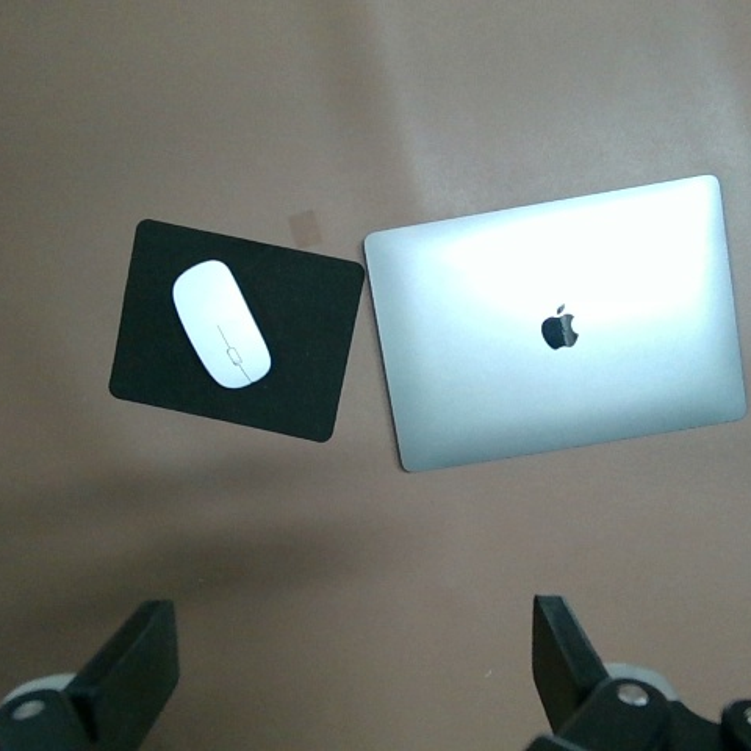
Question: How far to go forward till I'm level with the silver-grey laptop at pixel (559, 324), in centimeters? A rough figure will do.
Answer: 37

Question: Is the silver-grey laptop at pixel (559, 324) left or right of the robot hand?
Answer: right

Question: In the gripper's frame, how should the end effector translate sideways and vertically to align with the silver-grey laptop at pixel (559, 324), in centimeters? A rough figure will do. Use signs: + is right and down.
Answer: [15, -8]

